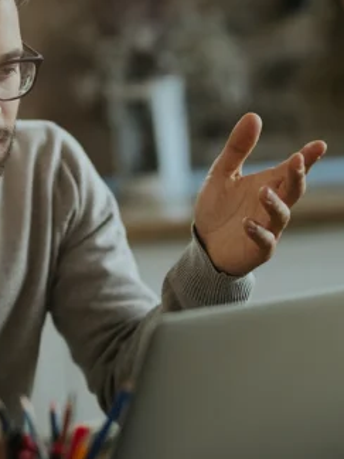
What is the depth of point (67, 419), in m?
0.875
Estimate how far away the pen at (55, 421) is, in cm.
89.3
